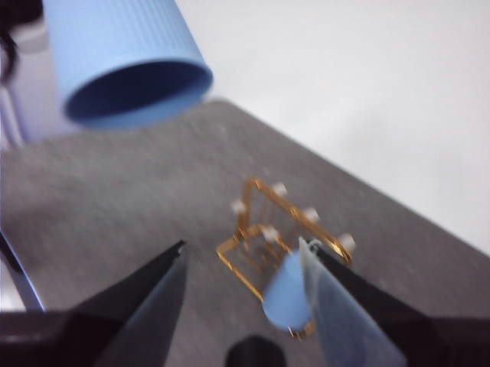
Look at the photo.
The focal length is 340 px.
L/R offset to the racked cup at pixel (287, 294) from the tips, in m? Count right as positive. 0.054
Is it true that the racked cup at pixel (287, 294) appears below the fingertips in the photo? yes
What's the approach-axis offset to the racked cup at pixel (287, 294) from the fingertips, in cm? 29.5
